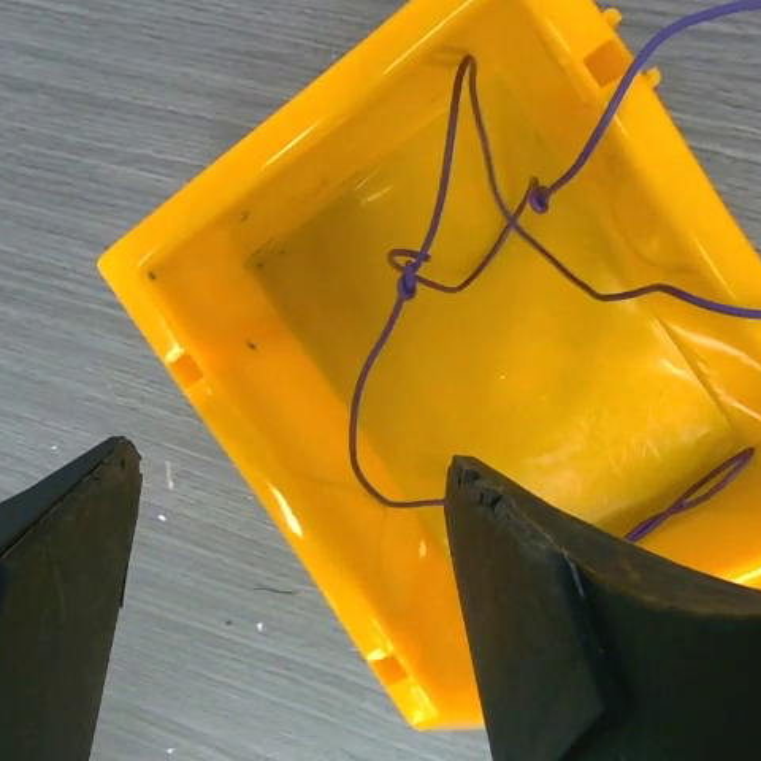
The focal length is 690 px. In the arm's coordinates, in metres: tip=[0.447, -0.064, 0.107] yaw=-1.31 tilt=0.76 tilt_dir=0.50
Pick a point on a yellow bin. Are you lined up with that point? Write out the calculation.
Yellow bin: pixel (604, 397)
Going straight down, the gripper lands at: (336, 415)
Error right in the image ≈ 0.081 m
Error up in the image ≈ 0.005 m
Image right, in the arm's axes = (cos(yaw), sin(yaw)) = (cos(-1.31), sin(-1.31)) = (0.258, -0.966)
Image up, in the arm's axes = (-sin(yaw), cos(yaw)) = (0.966, 0.258)
Move = error right × image right + error up × image up = 0.081 × (0.258, -0.966) + 0.005 × (0.966, 0.258) = (0.026, -0.077) m
Target = tip + move = (0.447, -0.064) + (0.026, -0.077) = (0.473, -0.141) m
Distance to move = √(0.026² + (-0.077)²) = 0.081 m
Lined up (within 0.02 m)? 0.081 ≥ 0.02, so no
